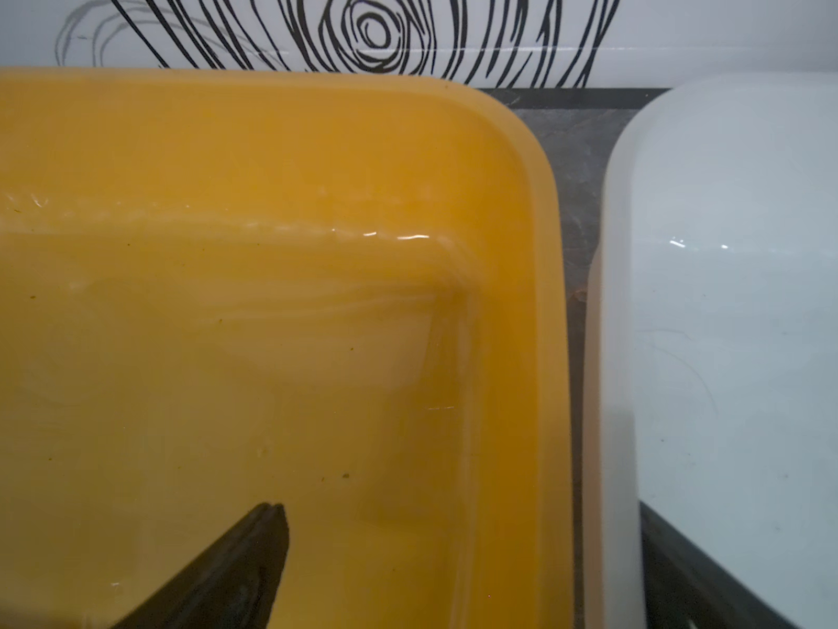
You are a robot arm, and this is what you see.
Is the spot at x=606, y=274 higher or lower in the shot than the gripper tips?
higher

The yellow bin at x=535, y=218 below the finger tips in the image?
no

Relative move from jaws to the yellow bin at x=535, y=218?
26 mm to the right, 66 mm up, 42 mm forward

